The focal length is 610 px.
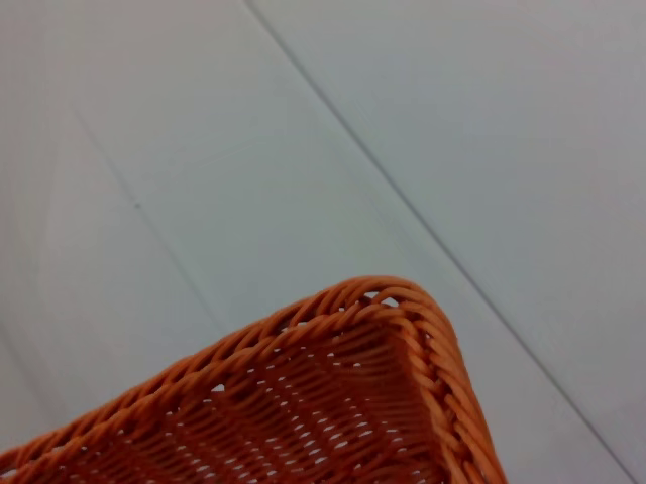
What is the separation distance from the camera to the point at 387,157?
51.3 cm

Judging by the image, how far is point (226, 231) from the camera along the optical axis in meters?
0.533

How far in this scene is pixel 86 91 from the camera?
1.880 feet

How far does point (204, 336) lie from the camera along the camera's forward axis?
1.711 ft

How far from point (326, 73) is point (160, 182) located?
17.6 cm

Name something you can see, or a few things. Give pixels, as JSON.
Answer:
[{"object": "orange basket", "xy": [334, 403]}]

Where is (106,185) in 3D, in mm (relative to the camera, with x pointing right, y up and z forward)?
(-202, 53, 556)

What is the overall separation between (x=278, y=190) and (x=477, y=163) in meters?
0.170

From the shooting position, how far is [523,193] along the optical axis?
48.9 cm

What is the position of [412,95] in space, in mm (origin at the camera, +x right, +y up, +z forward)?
(70, 125, 518)

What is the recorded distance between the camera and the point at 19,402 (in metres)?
0.541

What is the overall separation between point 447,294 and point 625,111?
0.200m

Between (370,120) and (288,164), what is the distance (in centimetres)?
8.0

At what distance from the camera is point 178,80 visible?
55.9 cm

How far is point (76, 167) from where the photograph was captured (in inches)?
22.20
